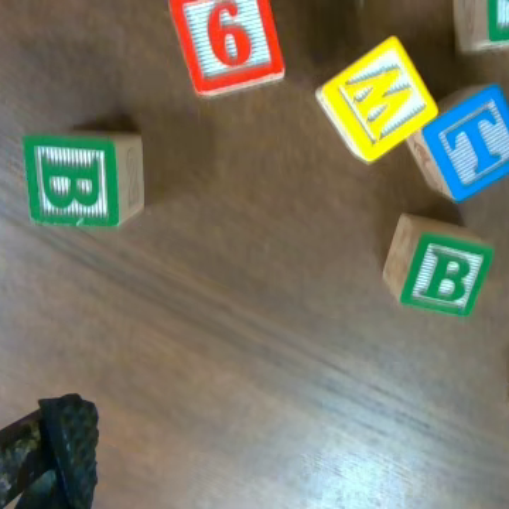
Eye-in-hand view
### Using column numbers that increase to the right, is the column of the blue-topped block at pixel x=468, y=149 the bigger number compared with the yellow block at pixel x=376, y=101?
Yes

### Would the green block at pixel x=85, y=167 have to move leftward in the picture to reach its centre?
No

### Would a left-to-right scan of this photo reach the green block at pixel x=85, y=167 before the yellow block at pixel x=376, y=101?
Yes

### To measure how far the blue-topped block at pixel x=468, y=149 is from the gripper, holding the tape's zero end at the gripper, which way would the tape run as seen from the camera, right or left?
Right

